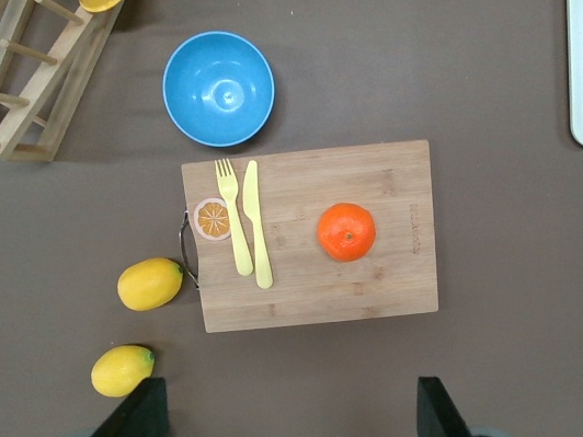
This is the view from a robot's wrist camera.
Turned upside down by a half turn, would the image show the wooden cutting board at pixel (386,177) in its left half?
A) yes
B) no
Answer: A
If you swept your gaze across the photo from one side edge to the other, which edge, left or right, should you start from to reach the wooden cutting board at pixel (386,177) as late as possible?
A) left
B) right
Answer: A
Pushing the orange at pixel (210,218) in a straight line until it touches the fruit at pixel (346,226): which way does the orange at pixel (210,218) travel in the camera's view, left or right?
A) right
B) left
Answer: A
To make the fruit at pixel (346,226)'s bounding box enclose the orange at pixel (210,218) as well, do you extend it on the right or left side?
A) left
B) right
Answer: A
